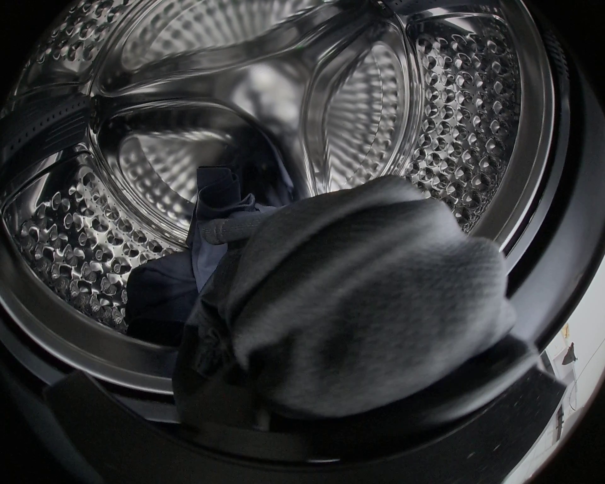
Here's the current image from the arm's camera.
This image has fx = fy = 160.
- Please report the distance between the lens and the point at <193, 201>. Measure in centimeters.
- 22 cm
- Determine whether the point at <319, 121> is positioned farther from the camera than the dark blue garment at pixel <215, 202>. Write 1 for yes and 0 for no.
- 0
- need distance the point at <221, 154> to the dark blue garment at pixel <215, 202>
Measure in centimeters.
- 7 cm
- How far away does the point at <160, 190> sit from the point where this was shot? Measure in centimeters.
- 19 cm
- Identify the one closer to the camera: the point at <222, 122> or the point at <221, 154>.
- the point at <222, 122>
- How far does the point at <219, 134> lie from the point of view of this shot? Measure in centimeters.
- 17 cm
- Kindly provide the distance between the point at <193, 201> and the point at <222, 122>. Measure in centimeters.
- 12 cm
